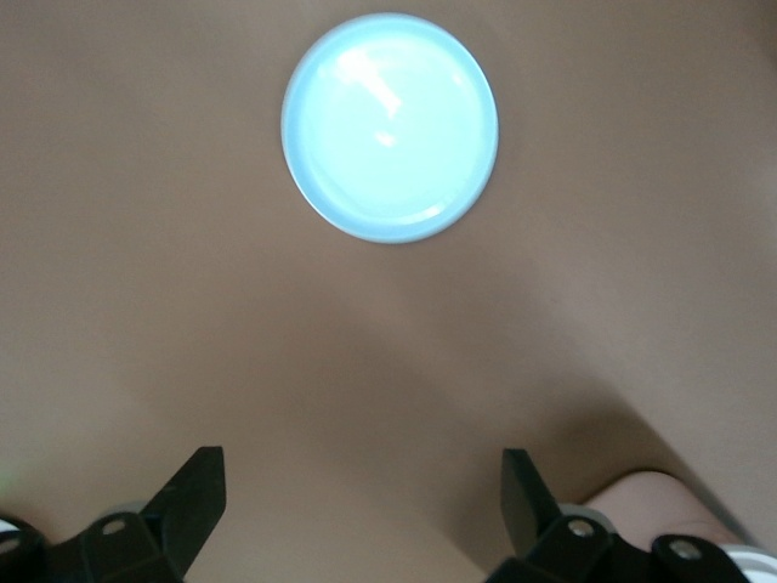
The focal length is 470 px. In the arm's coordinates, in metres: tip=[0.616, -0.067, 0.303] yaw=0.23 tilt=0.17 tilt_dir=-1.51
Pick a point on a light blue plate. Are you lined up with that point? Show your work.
Light blue plate: at (390, 126)
Spot straight below the gripper: (390, 280)
Error right in the image ≈ 0.004 m
Error up in the image ≈ 0.141 m
Image right, in the arm's axes = (cos(yaw), sin(yaw)) = (cos(0.23), sin(0.23)) = (0.974, 0.228)
Image up, in the arm's axes = (-sin(yaw), cos(yaw)) = (-0.228, 0.974)
Move = error right × image right + error up × image up = 0.004 × (0.974, 0.228) + 0.141 × (-0.228, 0.974) = (-0.028, 0.138) m
Target = tip + move = (0.616, -0.067) + (-0.028, 0.138) = (0.588, 0.071) m
Distance to move = √((-0.028)² + 0.138²) = 0.141 m
Lined up (within 0.02 m)? 0.141 ≥ 0.02, so no
